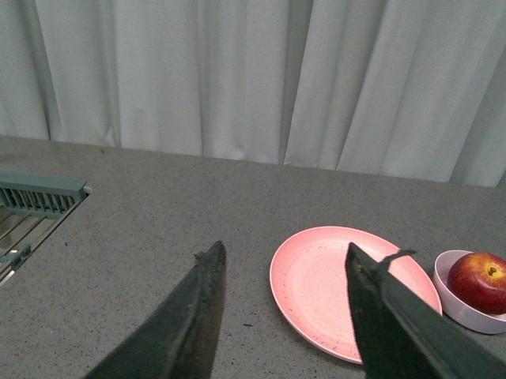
- the plate @ (x=308, y=274) horizontal side vs hand: right
- fingertip distance (the apple @ (x=477, y=276)): 16.4 inches
- the plate @ (x=308, y=274) along-axis offset from fingertips: 10.4 inches
- Image-frame vertical shift to point the fingers at the plate @ (x=308, y=274): down
